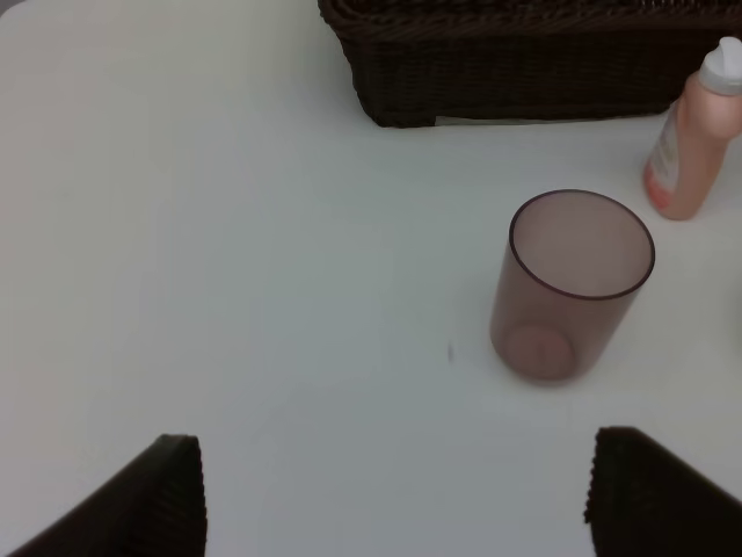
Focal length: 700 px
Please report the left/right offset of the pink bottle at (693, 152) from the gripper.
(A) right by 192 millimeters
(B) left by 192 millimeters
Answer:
(A) right by 192 millimeters
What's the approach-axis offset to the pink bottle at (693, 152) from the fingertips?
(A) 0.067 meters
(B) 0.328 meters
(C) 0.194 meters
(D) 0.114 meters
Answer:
(B) 0.328 meters
